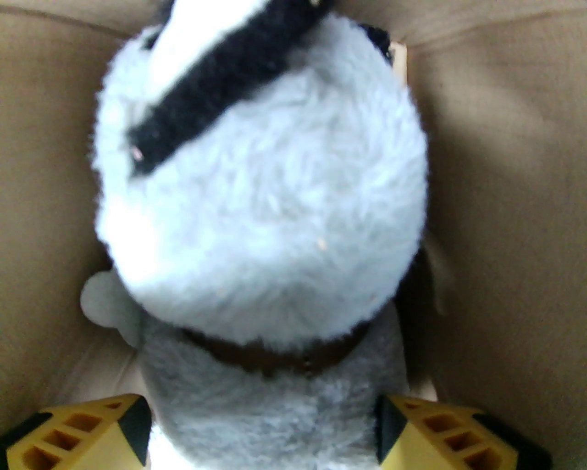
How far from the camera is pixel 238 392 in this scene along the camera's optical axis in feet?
0.247

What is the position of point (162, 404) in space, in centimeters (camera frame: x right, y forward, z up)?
(-3.0, 7.6, -4.9)

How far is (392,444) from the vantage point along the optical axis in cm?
6.7

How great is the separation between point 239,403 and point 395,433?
0.046 meters

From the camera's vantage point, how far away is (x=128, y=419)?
0.221ft

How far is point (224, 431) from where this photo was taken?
7.3 centimetres

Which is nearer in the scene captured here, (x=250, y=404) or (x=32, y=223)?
(x=32, y=223)

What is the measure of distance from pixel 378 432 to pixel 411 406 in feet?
0.050

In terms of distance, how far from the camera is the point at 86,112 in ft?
0.200

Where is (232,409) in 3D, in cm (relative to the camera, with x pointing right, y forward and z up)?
(-0.9, 7.4, -4.7)

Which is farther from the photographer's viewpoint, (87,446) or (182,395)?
(182,395)

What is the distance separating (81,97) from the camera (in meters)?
0.058

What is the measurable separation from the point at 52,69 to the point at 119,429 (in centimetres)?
9.0

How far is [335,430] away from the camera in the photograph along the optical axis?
0.076 metres

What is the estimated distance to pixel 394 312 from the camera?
0.094m

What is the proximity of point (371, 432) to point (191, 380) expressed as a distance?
0.194ft

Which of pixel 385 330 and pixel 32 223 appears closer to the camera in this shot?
pixel 32 223
